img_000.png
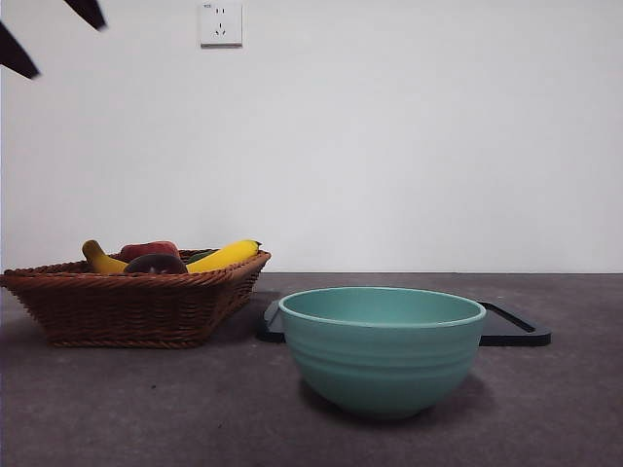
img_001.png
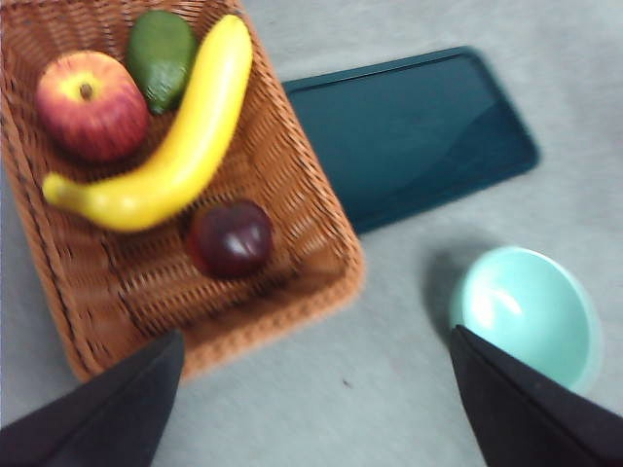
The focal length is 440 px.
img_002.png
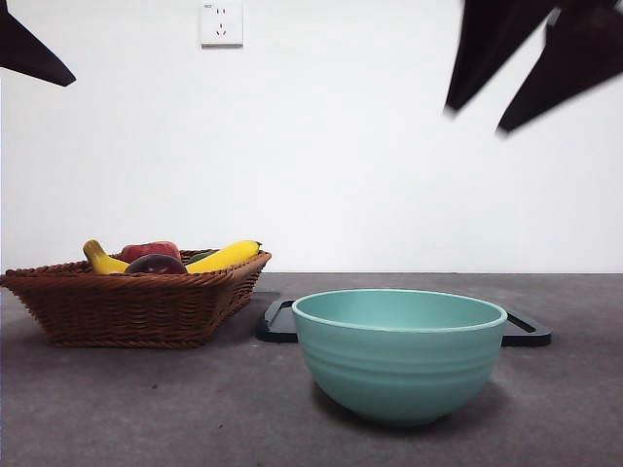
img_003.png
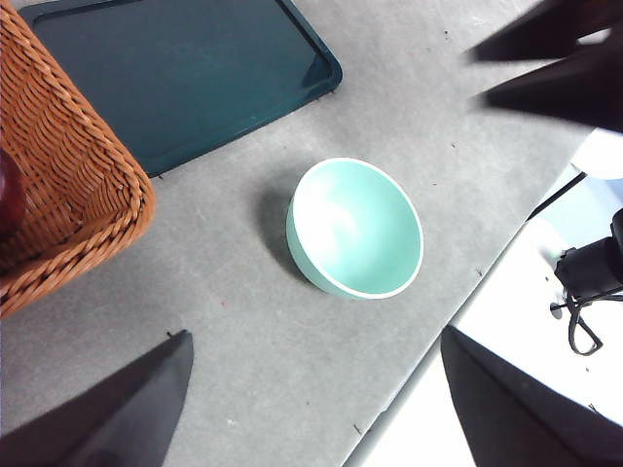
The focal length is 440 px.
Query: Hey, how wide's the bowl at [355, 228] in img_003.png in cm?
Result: 12 centimeters
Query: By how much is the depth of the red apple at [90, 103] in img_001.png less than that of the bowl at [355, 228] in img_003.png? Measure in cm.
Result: 13 centimeters
